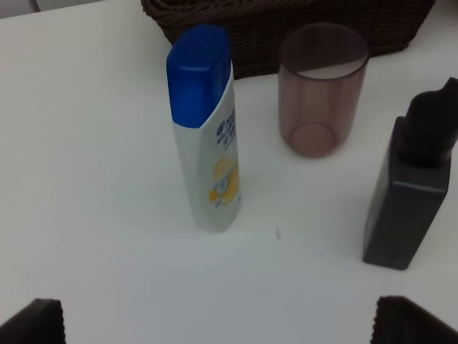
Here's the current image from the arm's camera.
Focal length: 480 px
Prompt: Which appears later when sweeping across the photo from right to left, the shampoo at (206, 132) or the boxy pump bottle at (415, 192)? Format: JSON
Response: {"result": "the shampoo"}

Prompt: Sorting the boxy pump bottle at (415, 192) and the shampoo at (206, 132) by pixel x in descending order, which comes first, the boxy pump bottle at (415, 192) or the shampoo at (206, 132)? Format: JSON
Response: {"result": "the boxy pump bottle"}

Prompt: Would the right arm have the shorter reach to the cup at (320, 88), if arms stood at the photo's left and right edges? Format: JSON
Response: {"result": "yes"}

